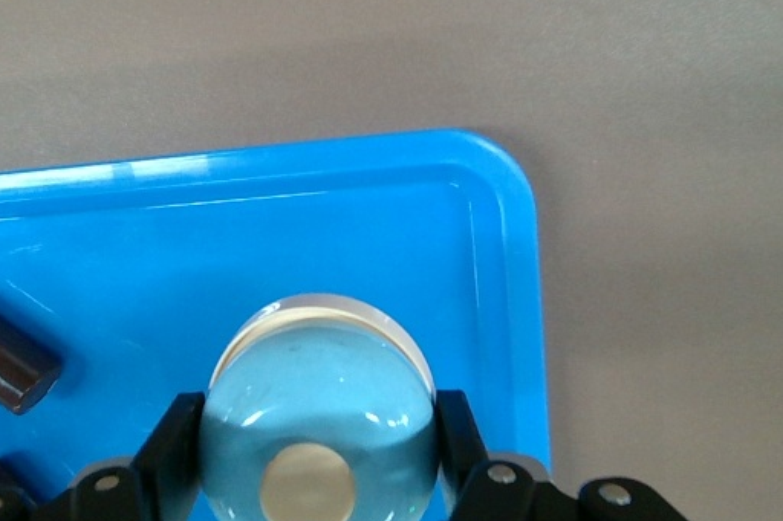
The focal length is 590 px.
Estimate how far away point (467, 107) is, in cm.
26.3
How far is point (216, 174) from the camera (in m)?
0.245
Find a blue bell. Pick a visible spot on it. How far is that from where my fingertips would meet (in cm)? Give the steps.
Where the fingertips would meet: at (319, 416), depth: about 16.4 cm
Blue bell: at (320, 439), depth: about 12.4 cm
Forward = object depth - fingertip depth = 12.4 - 16.4 = -4.0 cm
Right of the fingertips: about 0.3 cm
Down from the fingertips: about -1.0 cm
Total distance = sqrt(forward^2 + right^2 + down^2) = sqrt((-4.0)^2 + 0.3^2 + (-1.0)^2) = 4.1 cm
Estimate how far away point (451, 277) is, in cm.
27.0
